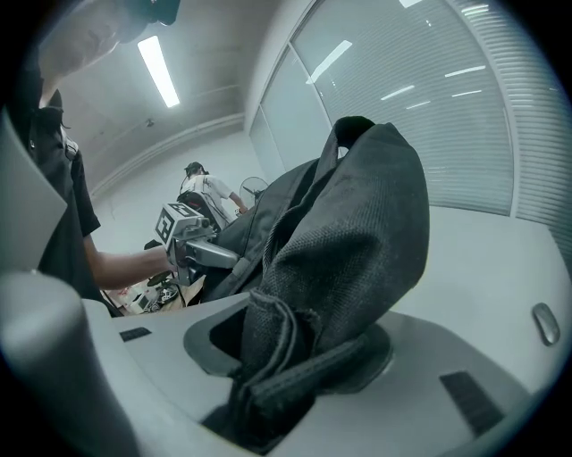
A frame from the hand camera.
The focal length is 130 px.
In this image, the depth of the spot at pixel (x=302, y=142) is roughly 1.34 meters.
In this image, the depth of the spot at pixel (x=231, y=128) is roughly 2.54 meters.
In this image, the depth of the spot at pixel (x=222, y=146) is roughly 2.57 meters.
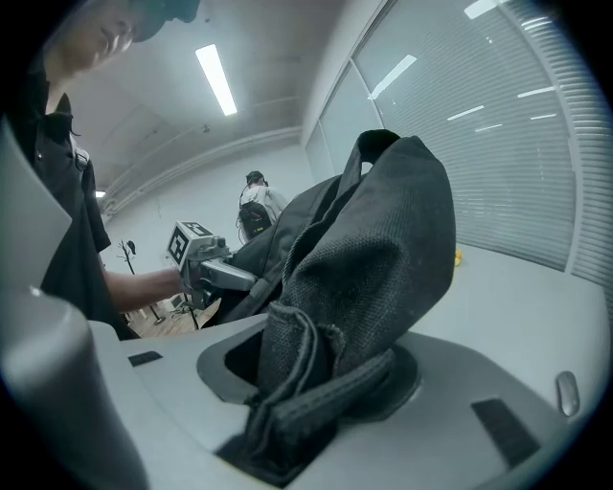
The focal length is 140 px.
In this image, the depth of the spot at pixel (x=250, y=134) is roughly 2.41 meters.
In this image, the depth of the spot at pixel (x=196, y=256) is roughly 0.20 meters.
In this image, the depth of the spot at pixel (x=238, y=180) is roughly 2.84 meters.
